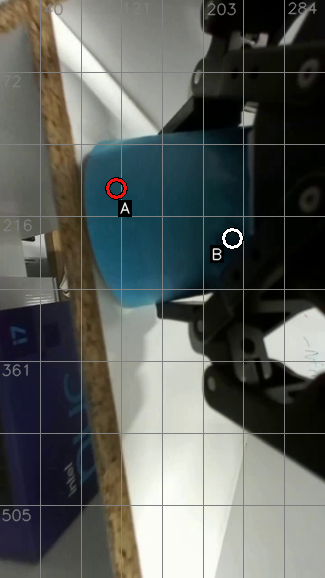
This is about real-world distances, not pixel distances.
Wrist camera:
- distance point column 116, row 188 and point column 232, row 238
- 4.6 centimeters
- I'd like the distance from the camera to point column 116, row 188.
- 12.1 centimeters
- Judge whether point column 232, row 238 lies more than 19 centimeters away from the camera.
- No
